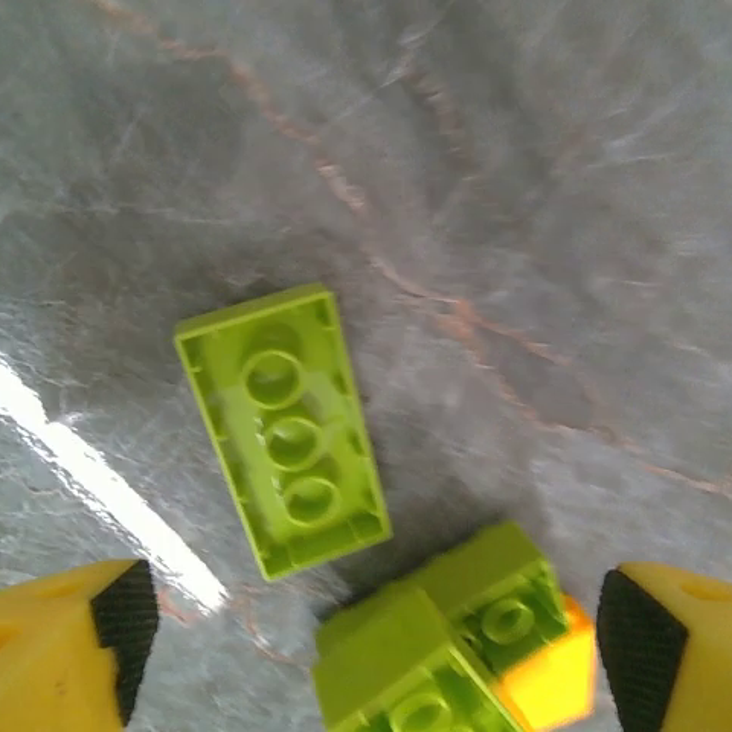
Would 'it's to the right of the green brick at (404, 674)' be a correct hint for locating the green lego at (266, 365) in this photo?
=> No
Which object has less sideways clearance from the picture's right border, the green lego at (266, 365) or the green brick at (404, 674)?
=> The green brick
